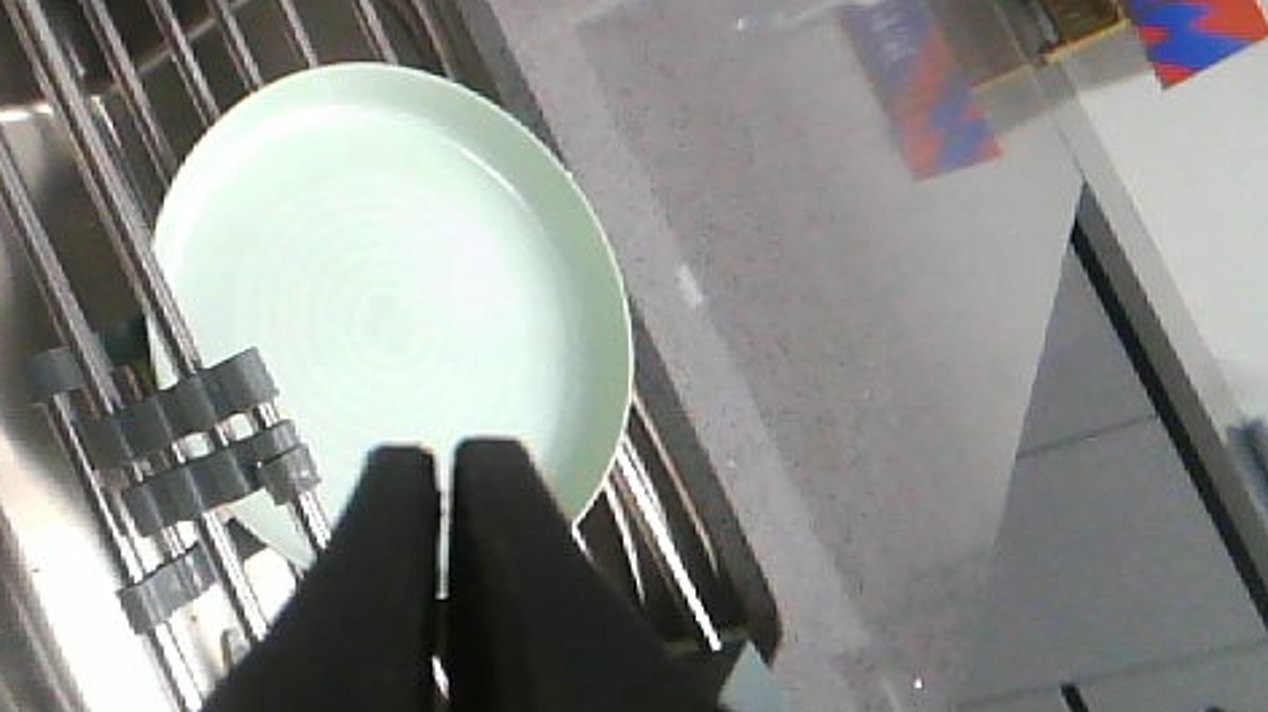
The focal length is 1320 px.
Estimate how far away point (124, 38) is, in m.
0.497
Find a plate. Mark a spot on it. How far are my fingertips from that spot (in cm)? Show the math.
Where the fingertips would meet: at (443, 528), depth ≈ 12.0 cm
Plate: at (366, 227), depth ≈ 48.8 cm
Forward = object depth - fingertip depth = 48.8 - 12.0 = 36.8 cm
Right of the fingertips ≈ -2.7 cm
Down from the fingertips ≈ -2.0 cm
Straight-line distance = √(forward² + right² + down²) = √(36.8² + (-2.7)² + (-2.0)²) = 37.0 cm
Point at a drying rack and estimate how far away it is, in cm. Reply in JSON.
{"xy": [175, 450], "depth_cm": 36.7}
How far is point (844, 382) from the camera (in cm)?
72.0
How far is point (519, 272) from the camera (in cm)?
51.6
